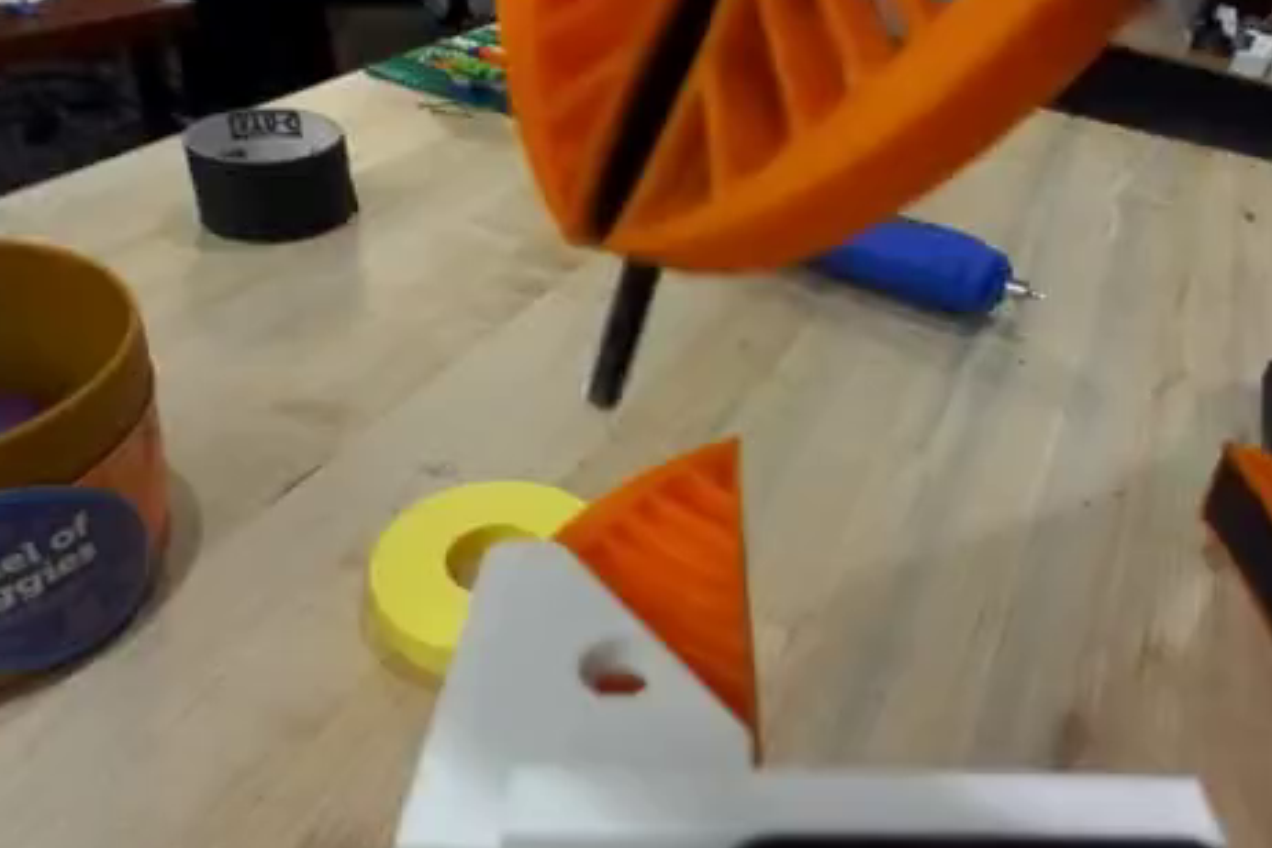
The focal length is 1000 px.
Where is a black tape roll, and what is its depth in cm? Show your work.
Location: (268, 158)
Edges: (193, 189), (344, 159)
Span in the image = sqrt((344 - 193)**2 + (189 - 159)**2) = 154 px
Real span ~ 8.3 cm
Depth = focal length * real span / span in the image = 1000 * 8.3 / 154 = 53.9 cm
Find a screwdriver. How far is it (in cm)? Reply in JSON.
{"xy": [923, 262], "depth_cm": 57.1}
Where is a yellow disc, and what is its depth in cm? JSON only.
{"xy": [474, 516], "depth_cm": 38.7}
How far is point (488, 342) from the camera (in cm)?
51.5
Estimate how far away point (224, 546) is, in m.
0.382
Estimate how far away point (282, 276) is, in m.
0.546
